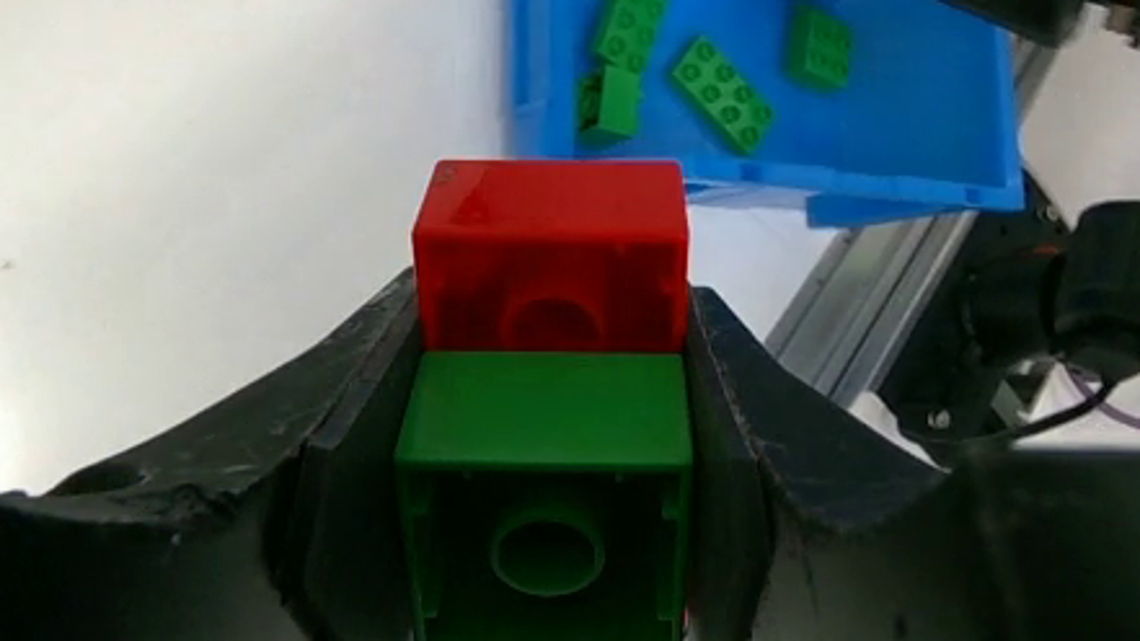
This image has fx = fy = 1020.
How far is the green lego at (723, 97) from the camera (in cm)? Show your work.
Actual size: about 6.2 cm
Endpoints: (686, 53), (760, 139)
Size in pixels = sqrt((760 - 686)^2 + (139 - 53)^2) = 113 px
Depth = focal length * actual size / size in pixels = 1020 * 6.2 / 113 = 56.0 cm
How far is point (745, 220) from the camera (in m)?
0.55
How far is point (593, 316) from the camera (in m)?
0.12
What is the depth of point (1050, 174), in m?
0.68
